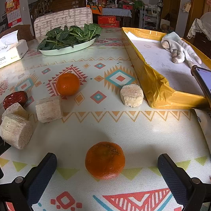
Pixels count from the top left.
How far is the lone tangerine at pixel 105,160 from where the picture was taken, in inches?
I'd estimate 3.4 inches.

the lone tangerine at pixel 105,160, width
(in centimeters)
Just about 3.2 centimeters.

